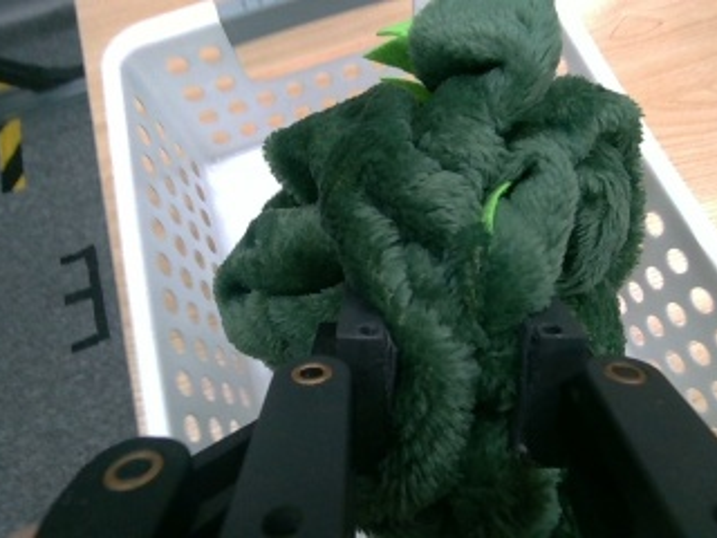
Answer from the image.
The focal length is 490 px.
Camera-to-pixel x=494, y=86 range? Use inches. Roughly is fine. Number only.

3

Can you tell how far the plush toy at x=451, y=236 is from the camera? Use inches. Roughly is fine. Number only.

3

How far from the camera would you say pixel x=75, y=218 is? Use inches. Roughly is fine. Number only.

39

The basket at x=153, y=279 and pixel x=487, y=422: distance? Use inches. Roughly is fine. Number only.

5

